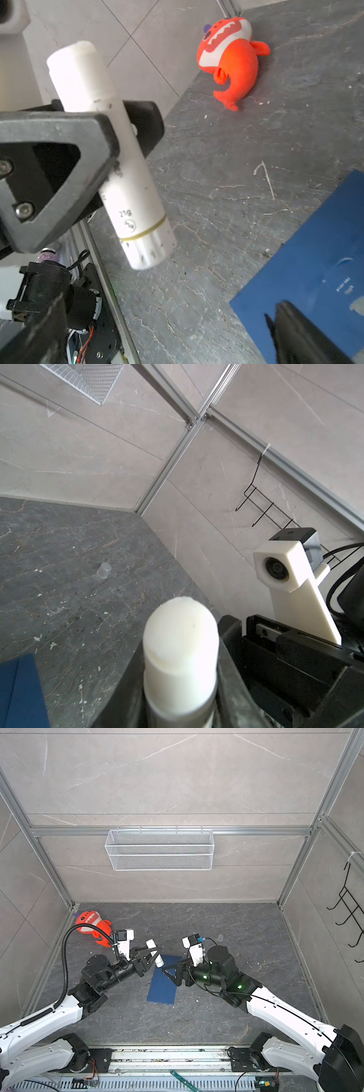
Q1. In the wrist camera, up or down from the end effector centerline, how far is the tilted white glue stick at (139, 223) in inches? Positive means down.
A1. -0.8

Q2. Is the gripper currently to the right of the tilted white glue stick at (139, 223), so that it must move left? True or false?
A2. True.

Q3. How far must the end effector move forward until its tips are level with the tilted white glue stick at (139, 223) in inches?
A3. 0.9

